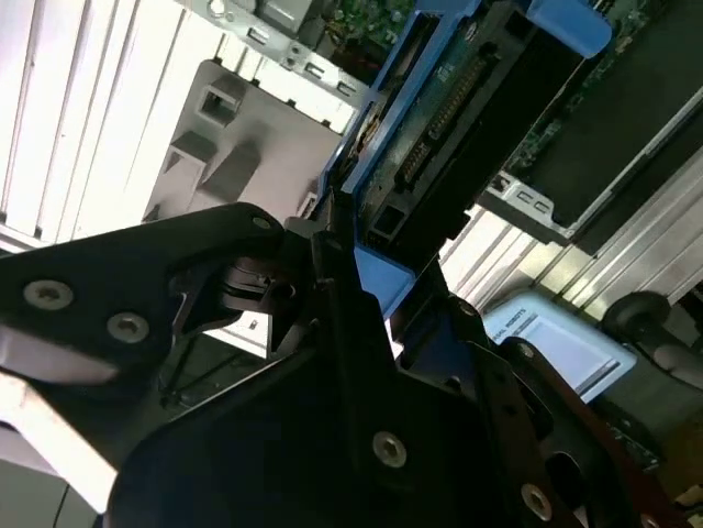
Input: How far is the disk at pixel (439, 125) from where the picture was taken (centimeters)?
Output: Somewhere near 11.7 centimetres.
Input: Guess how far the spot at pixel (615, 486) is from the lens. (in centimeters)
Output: Estimated at 8.4 centimetres.
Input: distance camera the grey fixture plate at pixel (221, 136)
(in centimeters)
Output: Roughly 45.0 centimetres.
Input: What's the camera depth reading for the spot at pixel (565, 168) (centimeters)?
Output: Approximately 37.5 centimetres.
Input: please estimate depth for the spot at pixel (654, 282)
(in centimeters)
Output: About 54.3 centimetres.
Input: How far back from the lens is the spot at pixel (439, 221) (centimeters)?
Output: Close to 12.5 centimetres.
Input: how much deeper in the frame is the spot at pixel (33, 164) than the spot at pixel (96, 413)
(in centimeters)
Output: Around 41.2 centimetres, I think.
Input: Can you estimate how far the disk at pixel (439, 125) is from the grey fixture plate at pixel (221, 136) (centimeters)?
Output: Estimated: 38.0 centimetres.
